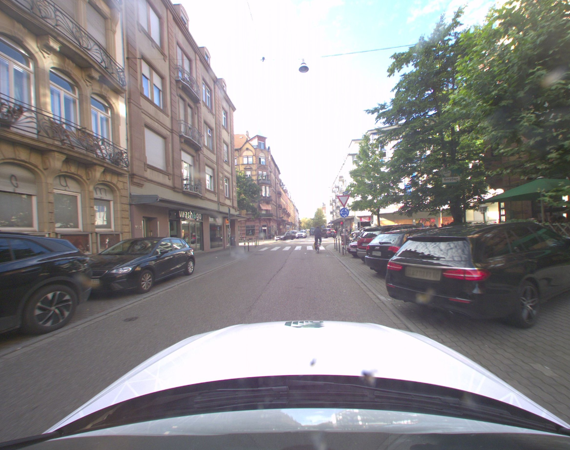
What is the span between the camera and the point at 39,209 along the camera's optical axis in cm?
797

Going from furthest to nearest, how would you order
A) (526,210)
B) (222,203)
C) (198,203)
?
1. (222,203)
2. (198,203)
3. (526,210)

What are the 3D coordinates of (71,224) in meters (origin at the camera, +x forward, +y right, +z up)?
(9.08, -7.64, -0.01)

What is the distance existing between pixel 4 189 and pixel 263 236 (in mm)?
41305

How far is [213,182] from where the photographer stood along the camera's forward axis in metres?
21.6

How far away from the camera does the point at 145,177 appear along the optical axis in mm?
12654

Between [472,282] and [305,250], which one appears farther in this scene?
[305,250]

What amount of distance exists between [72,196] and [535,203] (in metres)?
21.2

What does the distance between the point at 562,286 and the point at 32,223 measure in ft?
43.5

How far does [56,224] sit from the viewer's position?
27.0ft

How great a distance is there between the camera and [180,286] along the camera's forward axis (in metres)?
7.04

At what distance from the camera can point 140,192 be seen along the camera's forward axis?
1219 cm

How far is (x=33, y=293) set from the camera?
382cm

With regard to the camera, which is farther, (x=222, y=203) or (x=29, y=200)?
(x=222, y=203)

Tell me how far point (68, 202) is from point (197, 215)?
760 centimetres

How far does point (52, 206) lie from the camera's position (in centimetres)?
812

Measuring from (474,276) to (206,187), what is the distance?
19.3m

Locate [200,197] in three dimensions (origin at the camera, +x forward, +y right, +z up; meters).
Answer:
(18.24, -6.22, 2.00)

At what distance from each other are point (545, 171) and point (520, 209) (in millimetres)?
6480

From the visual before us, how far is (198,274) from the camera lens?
9096mm

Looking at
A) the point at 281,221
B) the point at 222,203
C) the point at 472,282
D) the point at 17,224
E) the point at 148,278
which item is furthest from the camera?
the point at 281,221

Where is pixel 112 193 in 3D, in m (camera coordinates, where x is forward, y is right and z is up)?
(10.81, -7.39, 1.32)

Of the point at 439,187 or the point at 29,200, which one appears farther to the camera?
the point at 439,187
